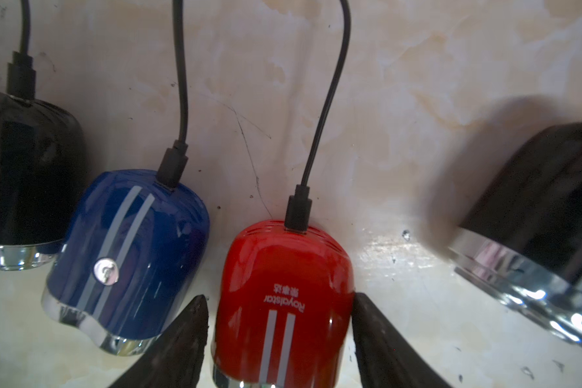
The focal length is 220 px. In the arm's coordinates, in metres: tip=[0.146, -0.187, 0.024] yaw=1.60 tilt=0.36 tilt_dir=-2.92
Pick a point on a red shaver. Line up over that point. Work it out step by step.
Red shaver: pixel (282, 303)
Spot straight below the gripper: (275, 310)
Gap right in the picture ≈ 0.004 m
Gap up in the picture ≈ 0.013 m
Picture right, in the arm's axes = (cos(yaw), sin(yaw)) = (cos(1.60), sin(1.60)) = (-0.029, 1.000)
Picture up, in the arm's axes = (-sin(yaw), cos(yaw)) = (-1.000, -0.029)
Move = gap right × picture right + gap up × picture up = 0.004 × (-0.029, 1.000) + 0.013 × (-1.000, -0.029) = (-0.013, 0.004) m
New position = tip + move = (0.146, -0.187) + (-0.013, 0.004) = (0.133, -0.183) m
Length of the move = √((-0.013)² + 0.004²) = 0.014 m
Lined up before the move (within 0.02 m)? 0.014 < 0.02, so yes
